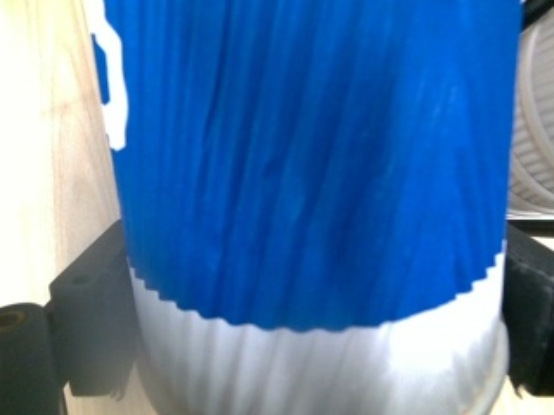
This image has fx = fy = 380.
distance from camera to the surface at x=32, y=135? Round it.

21 centimeters

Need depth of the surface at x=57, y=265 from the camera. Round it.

21 centimeters

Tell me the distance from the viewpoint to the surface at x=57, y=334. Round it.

6 centimeters

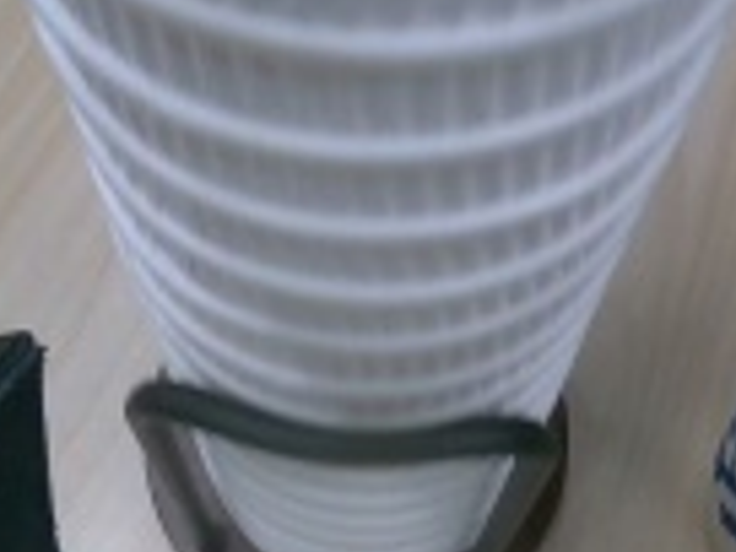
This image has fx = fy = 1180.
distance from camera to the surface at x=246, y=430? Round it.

17 centimeters

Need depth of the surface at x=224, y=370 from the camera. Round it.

17 centimeters

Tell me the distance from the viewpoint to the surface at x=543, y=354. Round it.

17 centimeters

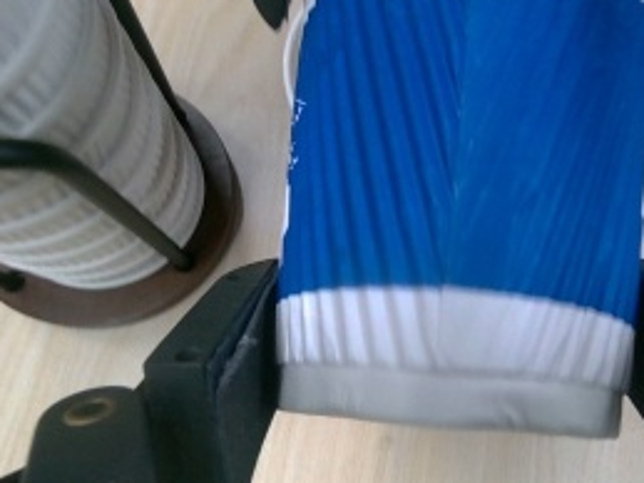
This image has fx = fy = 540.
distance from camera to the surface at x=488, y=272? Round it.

7 centimeters

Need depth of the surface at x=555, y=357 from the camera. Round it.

7 centimeters

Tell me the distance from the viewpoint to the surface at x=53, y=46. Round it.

12 centimeters

